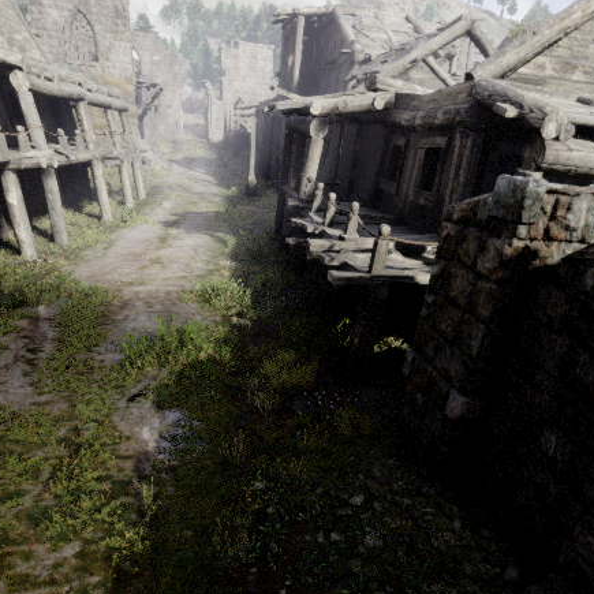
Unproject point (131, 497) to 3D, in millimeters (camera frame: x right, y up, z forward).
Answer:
(-1773, -2163, 4501)

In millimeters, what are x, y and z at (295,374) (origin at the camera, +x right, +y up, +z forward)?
(-22, -1301, 7058)

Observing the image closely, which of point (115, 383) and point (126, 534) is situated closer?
point (126, 534)

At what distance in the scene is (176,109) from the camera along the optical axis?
184 ft

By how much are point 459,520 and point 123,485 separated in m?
3.80

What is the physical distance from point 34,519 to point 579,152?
29.7ft

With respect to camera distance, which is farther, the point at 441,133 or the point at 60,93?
the point at 60,93

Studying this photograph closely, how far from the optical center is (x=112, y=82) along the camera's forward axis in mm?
32583

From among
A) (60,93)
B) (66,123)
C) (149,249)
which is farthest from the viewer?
(66,123)

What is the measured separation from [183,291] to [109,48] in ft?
93.7

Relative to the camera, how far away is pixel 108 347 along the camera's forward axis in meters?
7.82

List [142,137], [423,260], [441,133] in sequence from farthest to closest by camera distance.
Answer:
1. [142,137]
2. [441,133]
3. [423,260]

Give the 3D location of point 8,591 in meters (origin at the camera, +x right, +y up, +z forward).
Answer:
(-2.42, -2.48, 3.45)

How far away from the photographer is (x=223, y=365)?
7.66m

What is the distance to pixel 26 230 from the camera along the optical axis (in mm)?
13073

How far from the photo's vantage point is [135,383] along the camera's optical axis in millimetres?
6697

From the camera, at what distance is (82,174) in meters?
23.5

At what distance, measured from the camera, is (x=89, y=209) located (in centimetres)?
2233

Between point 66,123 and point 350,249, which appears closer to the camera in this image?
point 350,249

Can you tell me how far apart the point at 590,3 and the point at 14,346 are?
1231 cm

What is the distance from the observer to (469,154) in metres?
8.97

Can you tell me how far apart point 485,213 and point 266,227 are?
56.6 feet

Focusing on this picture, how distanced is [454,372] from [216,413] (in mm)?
3362
